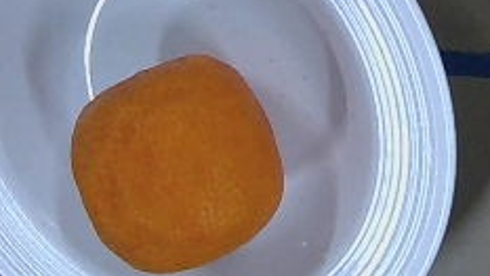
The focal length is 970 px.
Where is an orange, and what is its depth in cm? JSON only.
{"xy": [175, 163], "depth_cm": 31.6}
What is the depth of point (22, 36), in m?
0.38
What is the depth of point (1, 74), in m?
0.38
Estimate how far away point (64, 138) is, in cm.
39.5
